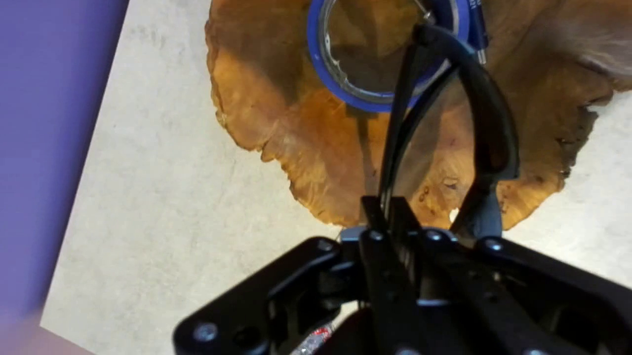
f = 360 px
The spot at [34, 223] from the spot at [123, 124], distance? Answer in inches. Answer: approx. 5.8 in
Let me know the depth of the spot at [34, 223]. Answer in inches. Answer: approx. 13.6 in
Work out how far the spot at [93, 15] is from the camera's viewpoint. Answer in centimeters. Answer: approx. 27.5 cm
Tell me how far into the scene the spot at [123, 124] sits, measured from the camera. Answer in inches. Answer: approx. 11.8 in
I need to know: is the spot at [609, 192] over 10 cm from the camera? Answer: yes
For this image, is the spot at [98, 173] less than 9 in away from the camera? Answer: no
